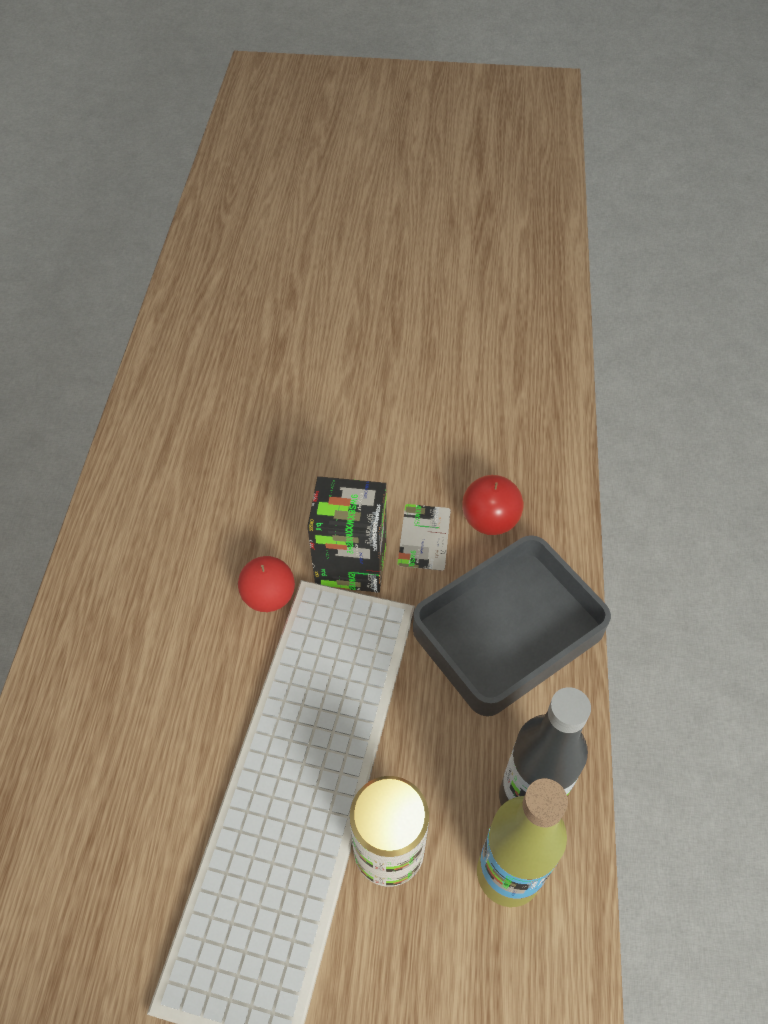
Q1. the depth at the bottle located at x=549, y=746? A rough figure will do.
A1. The bottle located at x=549, y=746 lies at roughly 28 in from the camera.

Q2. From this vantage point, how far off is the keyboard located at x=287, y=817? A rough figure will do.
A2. The keyboard located at x=287, y=817 sits 33 in from the camera.

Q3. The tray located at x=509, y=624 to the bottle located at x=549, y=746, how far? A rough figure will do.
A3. A string stretched from the tray located at x=509, y=624 to the bottle located at x=549, y=746 would measure 10 in.

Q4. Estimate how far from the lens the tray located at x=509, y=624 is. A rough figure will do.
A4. Looking through the camera, the tray located at x=509, y=624 is about 38 in away.

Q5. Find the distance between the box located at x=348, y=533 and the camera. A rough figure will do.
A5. From the lens, the box located at x=348, y=533 is about 35 in away.

